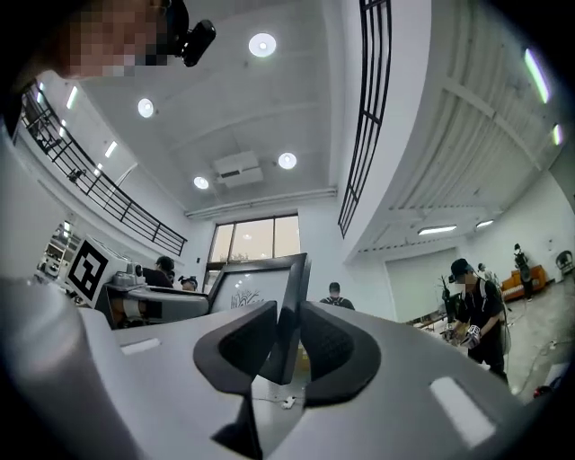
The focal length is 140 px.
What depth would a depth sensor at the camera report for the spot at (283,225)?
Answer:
15.7 feet.
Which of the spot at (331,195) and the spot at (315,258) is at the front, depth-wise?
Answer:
The spot at (315,258).
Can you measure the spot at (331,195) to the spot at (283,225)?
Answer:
6.4 feet.
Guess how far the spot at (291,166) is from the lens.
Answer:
12.2 feet.
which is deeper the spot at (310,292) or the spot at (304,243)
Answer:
The spot at (304,243).
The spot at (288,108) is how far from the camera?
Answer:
9.9 feet.
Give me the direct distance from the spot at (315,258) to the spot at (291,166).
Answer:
9.0 feet.
